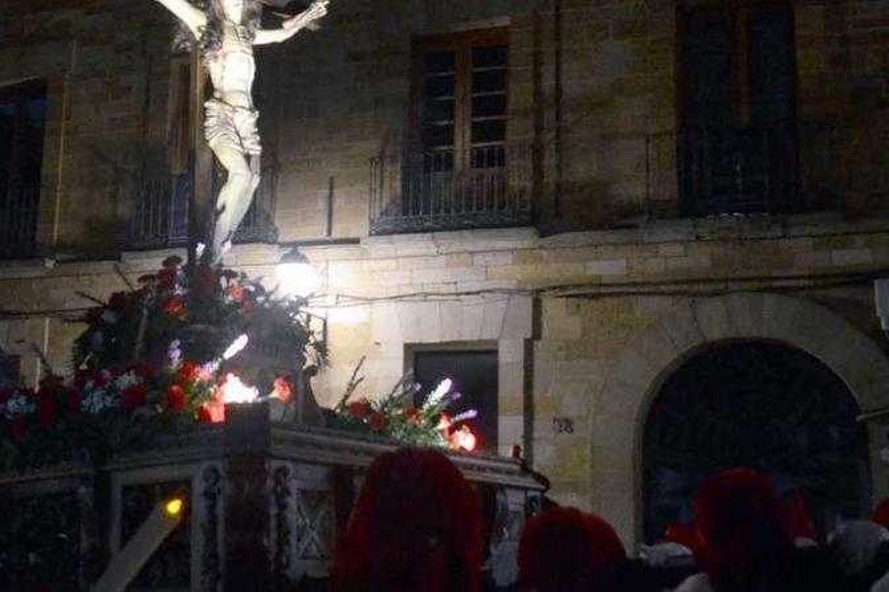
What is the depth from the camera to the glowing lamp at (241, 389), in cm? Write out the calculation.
Opposite edges: (220, 390), (258, 390)
Real size across the line of sight ≈ 22.1 cm
Size in the image = 258 − 220 = 38 px
Focal length ≈ 1510 px
Distance = focal length × real size / size in the image = 1510 × 22.1 / 38 = 878.2 cm
